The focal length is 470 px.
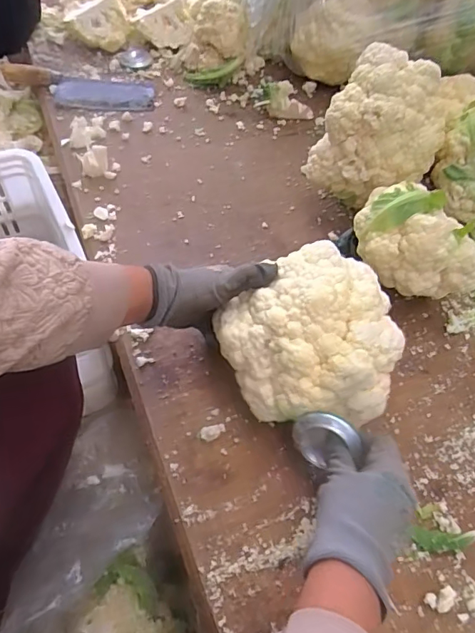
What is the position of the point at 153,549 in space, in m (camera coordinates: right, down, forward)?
(-0.114, 0.319, 0.644)

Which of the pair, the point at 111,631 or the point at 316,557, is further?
the point at 111,631

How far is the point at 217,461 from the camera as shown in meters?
0.456

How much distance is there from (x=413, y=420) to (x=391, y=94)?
378 millimetres

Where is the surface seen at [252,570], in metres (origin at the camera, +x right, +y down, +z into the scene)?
(0.012, 0.215, 0.400)

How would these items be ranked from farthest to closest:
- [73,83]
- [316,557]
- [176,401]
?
[73,83], [176,401], [316,557]

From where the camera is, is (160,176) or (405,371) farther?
(160,176)

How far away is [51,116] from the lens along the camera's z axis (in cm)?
80.0

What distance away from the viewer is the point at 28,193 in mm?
698

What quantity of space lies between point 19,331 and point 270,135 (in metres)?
0.599

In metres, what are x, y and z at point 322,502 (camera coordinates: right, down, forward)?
(0.066, 0.143, 0.364)

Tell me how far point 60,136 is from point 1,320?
54.2cm

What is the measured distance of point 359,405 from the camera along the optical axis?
0.435 metres

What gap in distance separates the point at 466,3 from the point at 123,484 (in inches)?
34.38

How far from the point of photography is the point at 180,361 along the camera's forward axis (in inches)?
20.48

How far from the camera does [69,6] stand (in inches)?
36.24

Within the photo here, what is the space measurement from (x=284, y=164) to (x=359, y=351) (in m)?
0.430

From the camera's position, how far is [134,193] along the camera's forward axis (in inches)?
26.93

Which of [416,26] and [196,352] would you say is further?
[416,26]

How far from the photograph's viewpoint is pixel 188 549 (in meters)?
0.409

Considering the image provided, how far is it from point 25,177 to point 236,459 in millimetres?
506

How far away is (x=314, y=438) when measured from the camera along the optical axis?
421mm

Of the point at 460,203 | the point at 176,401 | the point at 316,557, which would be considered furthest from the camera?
the point at 460,203
